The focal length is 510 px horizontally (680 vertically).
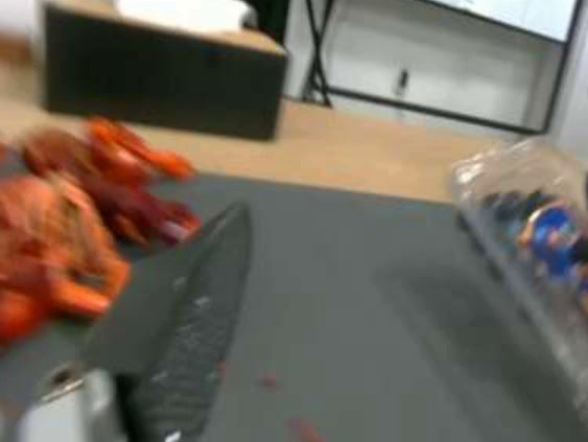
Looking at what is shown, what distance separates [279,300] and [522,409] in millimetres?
161

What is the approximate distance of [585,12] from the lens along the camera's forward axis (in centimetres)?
287.0

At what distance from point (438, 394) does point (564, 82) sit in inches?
130.37

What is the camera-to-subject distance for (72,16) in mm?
472

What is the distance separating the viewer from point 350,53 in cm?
292.0

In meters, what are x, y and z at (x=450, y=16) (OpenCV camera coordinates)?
(0.962, -0.943, 2.976)

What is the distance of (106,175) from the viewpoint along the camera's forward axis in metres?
0.390

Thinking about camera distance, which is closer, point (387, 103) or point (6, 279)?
point (6, 279)

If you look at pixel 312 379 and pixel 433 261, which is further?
pixel 433 261

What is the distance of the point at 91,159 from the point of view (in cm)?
39.1

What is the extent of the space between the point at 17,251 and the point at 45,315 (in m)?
0.036

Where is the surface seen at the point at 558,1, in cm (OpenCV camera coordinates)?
(158.7, -98.8, 280.4)

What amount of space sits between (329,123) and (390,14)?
241.5 centimetres

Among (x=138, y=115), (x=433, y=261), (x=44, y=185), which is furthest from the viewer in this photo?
(x=138, y=115)

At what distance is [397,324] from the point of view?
1.128ft

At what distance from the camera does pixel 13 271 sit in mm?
276

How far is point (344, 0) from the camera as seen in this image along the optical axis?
9.083 ft

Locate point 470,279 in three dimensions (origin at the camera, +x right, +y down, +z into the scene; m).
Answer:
(0.148, 0.037, 0.414)

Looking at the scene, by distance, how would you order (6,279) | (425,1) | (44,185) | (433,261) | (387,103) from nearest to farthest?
(6,279) < (44,185) < (433,261) < (425,1) < (387,103)

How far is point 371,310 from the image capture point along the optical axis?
35.2 centimetres

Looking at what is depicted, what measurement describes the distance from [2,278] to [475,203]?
10.55 inches

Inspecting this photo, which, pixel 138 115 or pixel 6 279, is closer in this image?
pixel 6 279

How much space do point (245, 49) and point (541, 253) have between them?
32.7 cm
